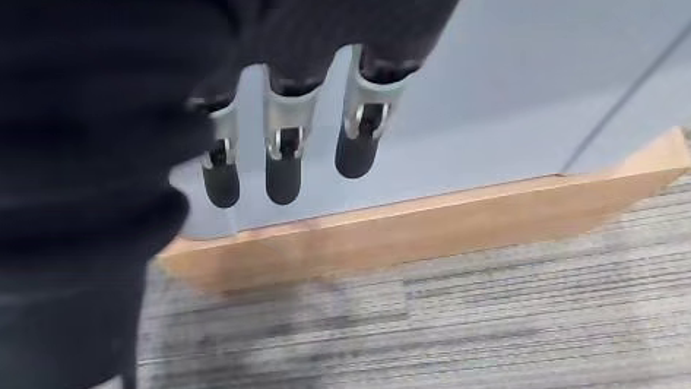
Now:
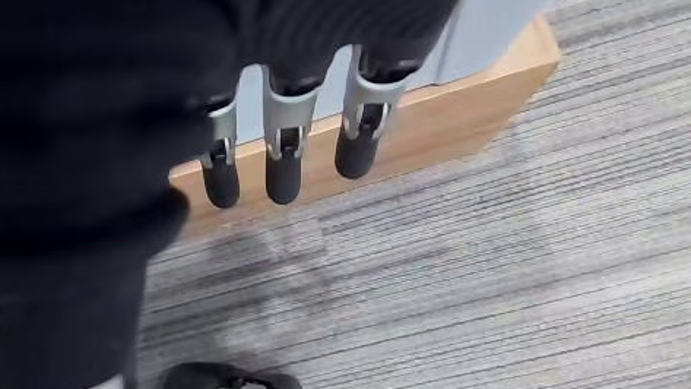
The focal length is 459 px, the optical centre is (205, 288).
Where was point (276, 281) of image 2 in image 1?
[353, 339]
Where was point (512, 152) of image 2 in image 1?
[614, 240]
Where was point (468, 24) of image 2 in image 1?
[611, 123]
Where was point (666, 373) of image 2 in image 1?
out of view
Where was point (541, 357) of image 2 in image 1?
out of view
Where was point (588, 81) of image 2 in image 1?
out of view
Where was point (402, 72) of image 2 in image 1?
on the gripper
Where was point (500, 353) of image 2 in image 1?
out of view
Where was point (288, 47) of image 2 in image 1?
on the gripper
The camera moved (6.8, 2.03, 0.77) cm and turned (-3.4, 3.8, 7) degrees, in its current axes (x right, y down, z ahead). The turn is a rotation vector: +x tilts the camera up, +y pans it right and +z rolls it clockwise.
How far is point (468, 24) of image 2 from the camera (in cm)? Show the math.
Same point in image 1: (611, 123)
Lens distortion: small
Without the rotation = (611, 123) rotated by (3.4, -3.8, -7) degrees = (546, 56)
Parallax in x = 546 - 468 = 78 px
Pixels from centre = 546 - 205 = 341 px
Depth = (focal length · move right - pixels from centre · move ahead) / parallax = (459 · 6.8 - 341 · 0.77) / 78 = (3121.2 - 262.57) / 78 = 2858.63 / 78 = 36.6 cm
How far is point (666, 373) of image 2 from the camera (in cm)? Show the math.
Same point in image 1: out of view, so can't triangulate
Depth by eye ≈ 57.7 cm
